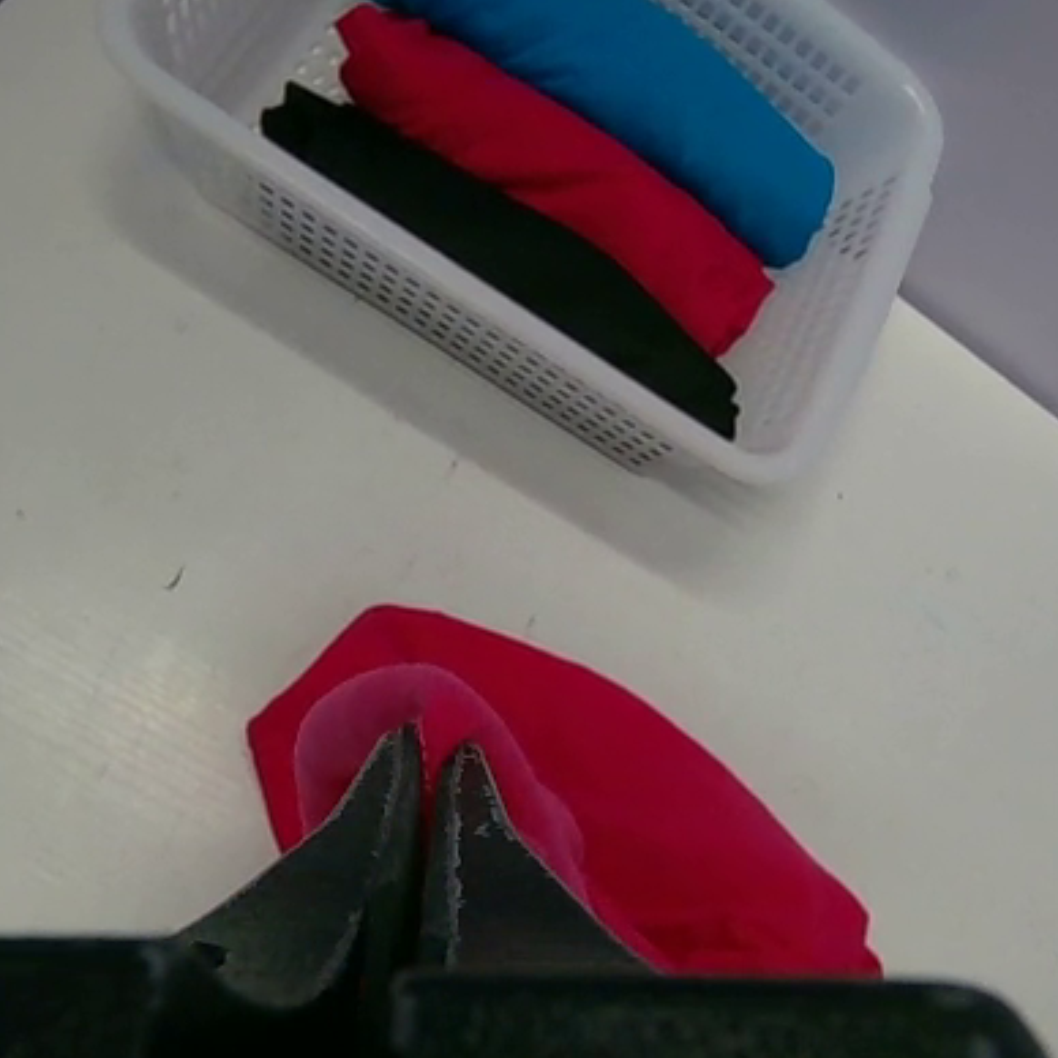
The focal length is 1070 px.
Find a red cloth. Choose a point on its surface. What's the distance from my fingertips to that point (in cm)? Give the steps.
Where the fingertips would meet: at (438, 764), depth ≈ 14.9 cm
Red cloth: at (410, 77), depth ≈ 49.5 cm
Ahead = object depth - fingertip depth = 49.5 - 14.9 = 34.6 cm
Right of the fingertips ≈ -2.7 cm
Down from the fingertips ≈ -27.8 cm
Distance = sqrt(ahead^2 + right^2 + down^2) = sqrt(34.6^2 + (-2.7)^2 + (-27.8)^2) = 44.5 cm
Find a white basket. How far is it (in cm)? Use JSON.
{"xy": [208, 44], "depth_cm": 47.5}
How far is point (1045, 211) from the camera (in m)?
0.560
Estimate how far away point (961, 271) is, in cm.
61.6
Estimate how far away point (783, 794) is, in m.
0.545
